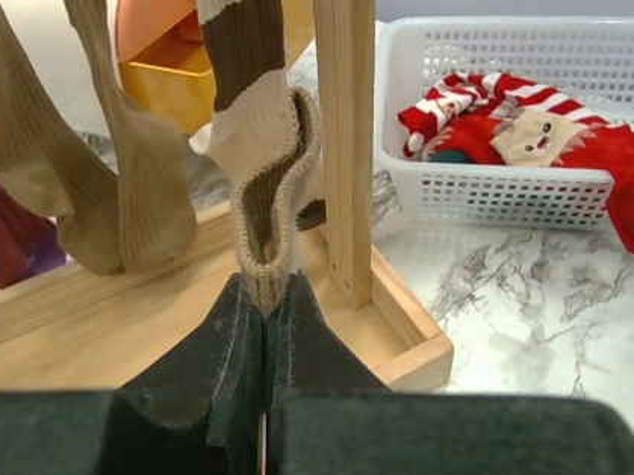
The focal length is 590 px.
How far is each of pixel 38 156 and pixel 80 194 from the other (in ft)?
0.147

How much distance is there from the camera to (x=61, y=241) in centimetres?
46.8

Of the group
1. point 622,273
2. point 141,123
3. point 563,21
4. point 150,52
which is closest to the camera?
point 141,123

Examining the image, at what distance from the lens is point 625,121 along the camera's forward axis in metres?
0.686

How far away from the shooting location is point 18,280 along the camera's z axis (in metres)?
0.507

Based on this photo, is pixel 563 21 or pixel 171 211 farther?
pixel 563 21

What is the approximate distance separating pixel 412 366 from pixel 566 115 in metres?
0.335

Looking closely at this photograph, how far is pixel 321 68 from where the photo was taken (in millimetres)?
380

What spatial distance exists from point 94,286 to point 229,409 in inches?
19.81

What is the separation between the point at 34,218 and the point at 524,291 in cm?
42.7

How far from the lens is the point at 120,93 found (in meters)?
0.402

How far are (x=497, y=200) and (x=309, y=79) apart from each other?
0.349 metres

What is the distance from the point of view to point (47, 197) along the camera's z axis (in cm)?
42.7

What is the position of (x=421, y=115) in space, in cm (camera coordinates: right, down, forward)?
(10.9, -12.8, 62.2)

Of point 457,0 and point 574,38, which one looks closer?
point 574,38

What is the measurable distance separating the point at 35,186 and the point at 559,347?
42.9 centimetres

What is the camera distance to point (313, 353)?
92 mm

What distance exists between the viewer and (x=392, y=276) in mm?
493

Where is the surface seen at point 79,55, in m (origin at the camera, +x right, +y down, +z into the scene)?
(-0.223, -0.171, 0.541)

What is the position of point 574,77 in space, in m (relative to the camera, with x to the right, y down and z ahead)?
(0.297, -0.185, 0.684)

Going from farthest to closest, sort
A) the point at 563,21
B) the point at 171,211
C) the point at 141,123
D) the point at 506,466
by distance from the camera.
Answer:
the point at 563,21 → the point at 171,211 → the point at 141,123 → the point at 506,466

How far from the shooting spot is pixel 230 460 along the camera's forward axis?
72 mm

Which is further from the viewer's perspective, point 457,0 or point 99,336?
point 457,0
